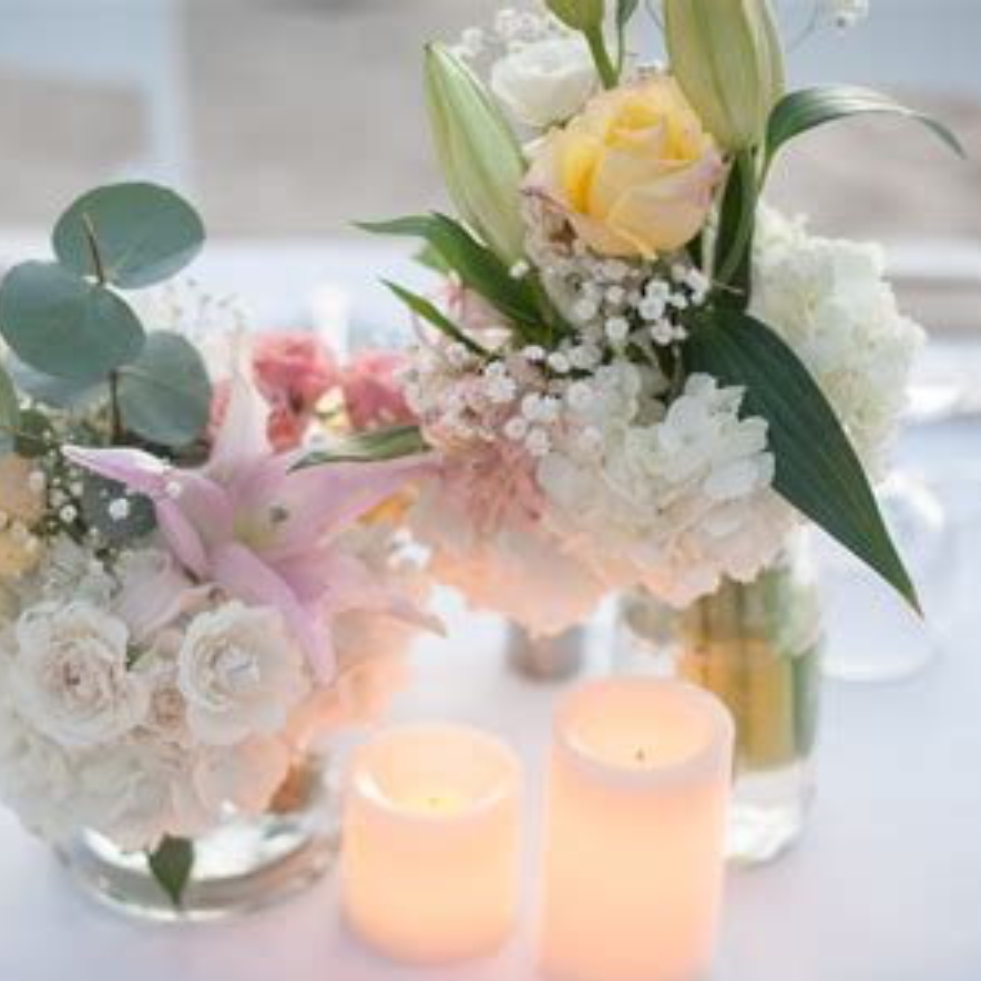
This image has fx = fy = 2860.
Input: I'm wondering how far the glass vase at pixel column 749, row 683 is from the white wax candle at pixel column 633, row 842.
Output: Somewhere around 5 inches.
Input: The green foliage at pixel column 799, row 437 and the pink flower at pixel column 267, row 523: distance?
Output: approx 8 inches
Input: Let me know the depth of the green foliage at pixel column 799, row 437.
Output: About 42 inches.
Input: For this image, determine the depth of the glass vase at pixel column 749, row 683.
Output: That's 48 inches.
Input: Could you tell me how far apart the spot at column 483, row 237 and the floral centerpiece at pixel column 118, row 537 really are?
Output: roughly 7 inches
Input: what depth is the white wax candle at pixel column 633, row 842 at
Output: Around 44 inches.
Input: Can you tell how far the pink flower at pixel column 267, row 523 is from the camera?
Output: The depth is 44 inches.
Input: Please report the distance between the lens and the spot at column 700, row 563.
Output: Its depth is about 43 inches.
